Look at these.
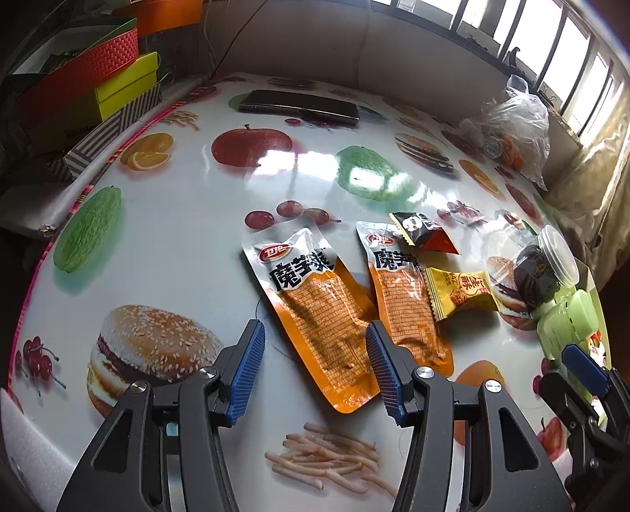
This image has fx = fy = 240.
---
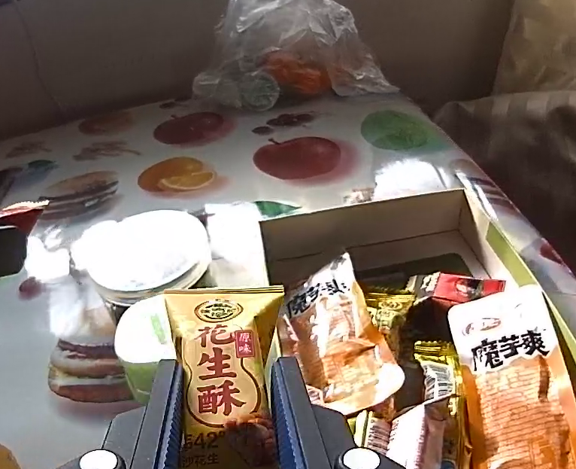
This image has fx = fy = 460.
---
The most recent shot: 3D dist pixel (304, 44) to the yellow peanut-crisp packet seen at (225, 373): 436 millimeters
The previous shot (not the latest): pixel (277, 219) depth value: 172 millimeters
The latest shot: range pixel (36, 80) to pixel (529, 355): 680 millimeters
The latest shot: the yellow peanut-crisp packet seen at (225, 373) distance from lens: 111 millimeters
